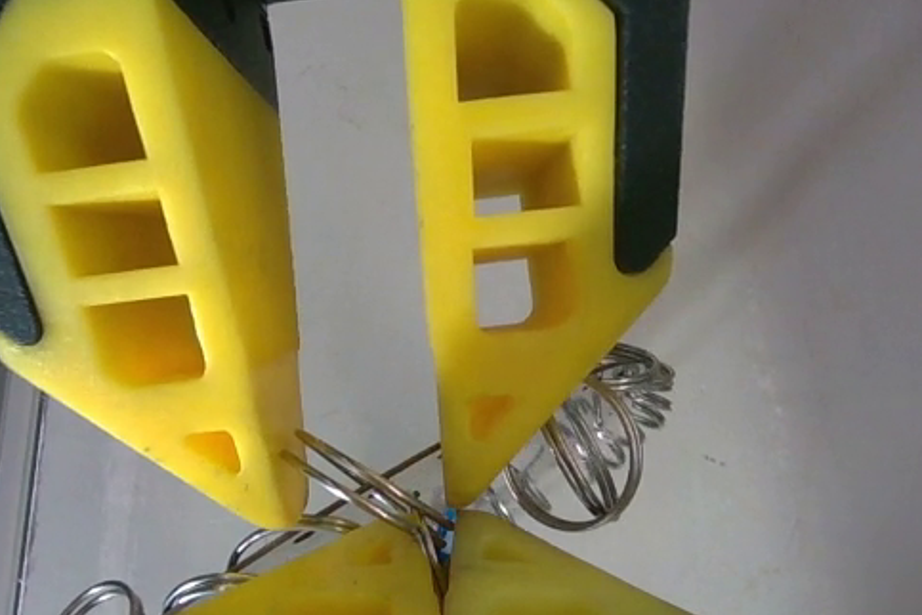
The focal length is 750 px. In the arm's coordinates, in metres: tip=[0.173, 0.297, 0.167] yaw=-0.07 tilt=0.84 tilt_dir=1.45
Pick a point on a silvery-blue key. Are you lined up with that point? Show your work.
Silvery-blue key: pixel (447, 531)
Going straight down, the gripper lands at: (409, 569)
Gap right in the image ≈ 0.000 m
Gap up in the image ≈ 0.002 m
Image right, in the arm's axes = (cos(yaw), sin(yaw)) = (cos(-0.07), sin(-0.07)) = (0.998, -0.070)
Image up, in the arm's axes = (-sin(yaw), cos(yaw)) = (0.070, 0.998)
Move = gap right × image right + gap up × image up = 0.000 × (0.998, -0.070) + 0.002 × (0.070, 0.998) = (0.000, 0.002) m
Goal = tip + move = (0.173, 0.297) + (0.000, 0.002) = (0.173, 0.299) m
Distance to move = √(0.000² + 0.002²) = 0.002 m
Lined up (within 0.02 m)? 0.002 < 0.02, so yes
